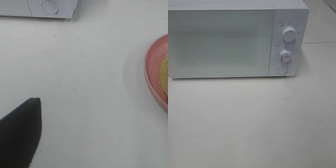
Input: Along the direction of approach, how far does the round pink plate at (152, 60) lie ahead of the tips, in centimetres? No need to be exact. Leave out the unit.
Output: 30
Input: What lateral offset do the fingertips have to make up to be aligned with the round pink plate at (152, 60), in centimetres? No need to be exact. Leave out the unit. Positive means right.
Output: 9
